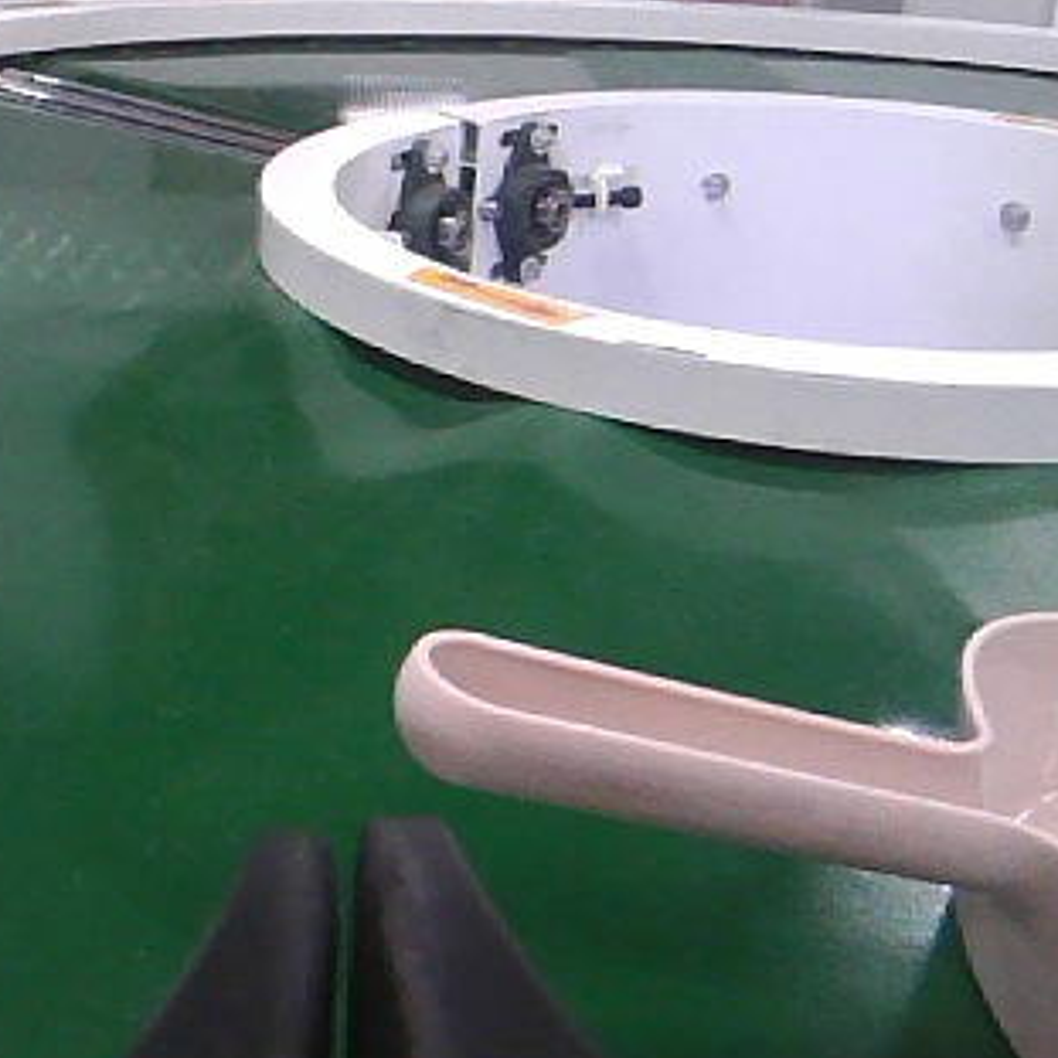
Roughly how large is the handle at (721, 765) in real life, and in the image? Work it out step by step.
True size: about 12.1 cm
Edges: (395, 692), (1042, 837)
Apparent size = sqrt((1042 - 395)^2 + (837 - 692)^2) = 663 px
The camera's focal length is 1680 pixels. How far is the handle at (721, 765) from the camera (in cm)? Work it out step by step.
Depth = focal length * true size / apparent size = 1680 * 12.1 / 663 = 30.7 cm
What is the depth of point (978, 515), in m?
0.604
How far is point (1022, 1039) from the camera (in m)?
0.338
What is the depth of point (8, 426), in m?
0.644
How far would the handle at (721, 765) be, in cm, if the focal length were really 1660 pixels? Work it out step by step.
Depth = focal length * true size / apparent size = 1660 * 12.1 / 663 = 30.3 cm
